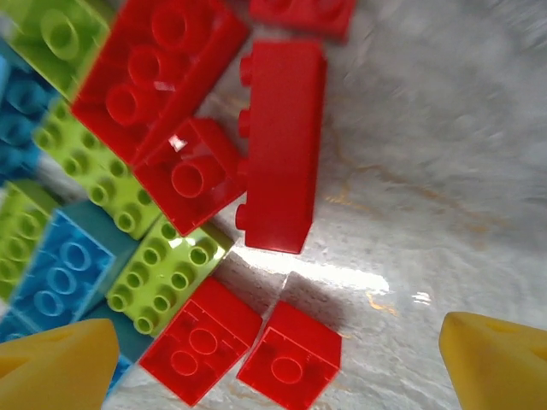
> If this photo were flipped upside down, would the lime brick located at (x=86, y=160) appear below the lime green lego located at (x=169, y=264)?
Yes
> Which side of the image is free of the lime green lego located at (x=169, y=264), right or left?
Right
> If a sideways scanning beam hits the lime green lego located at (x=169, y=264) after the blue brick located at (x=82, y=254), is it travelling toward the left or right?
Right
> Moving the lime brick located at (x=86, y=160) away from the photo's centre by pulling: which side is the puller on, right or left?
Left
